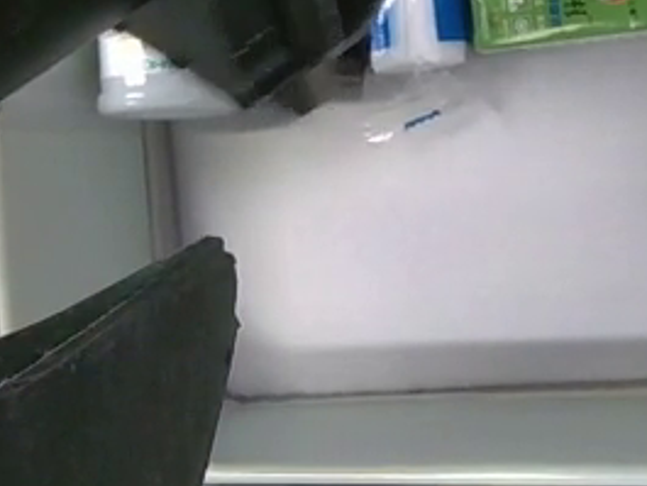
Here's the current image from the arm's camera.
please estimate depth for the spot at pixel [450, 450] I'd say 10.1 in.
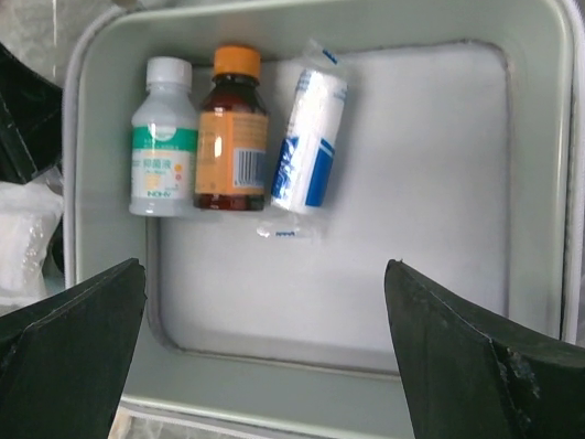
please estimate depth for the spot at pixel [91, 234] I'd say 9.9 in.
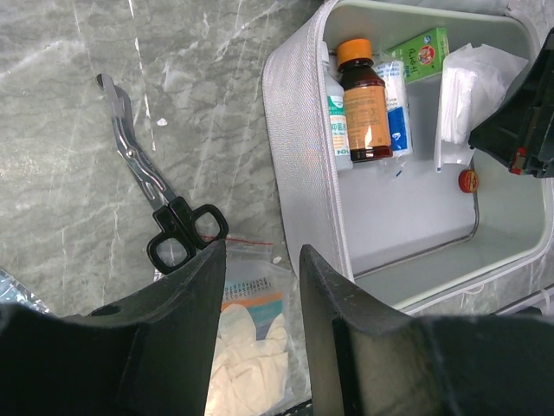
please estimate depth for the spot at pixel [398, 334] I'd say 1.6 in.
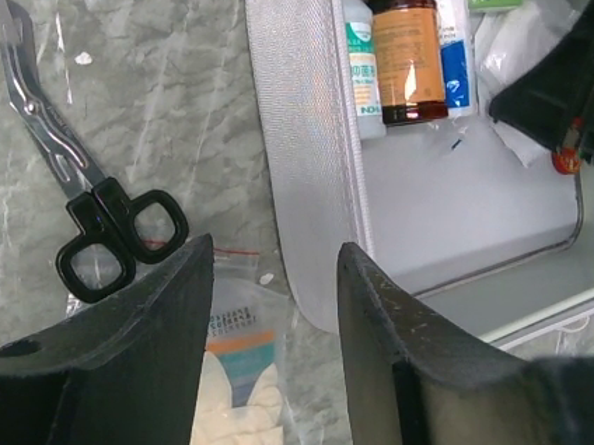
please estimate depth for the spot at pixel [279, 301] I'd say 11.8 in.
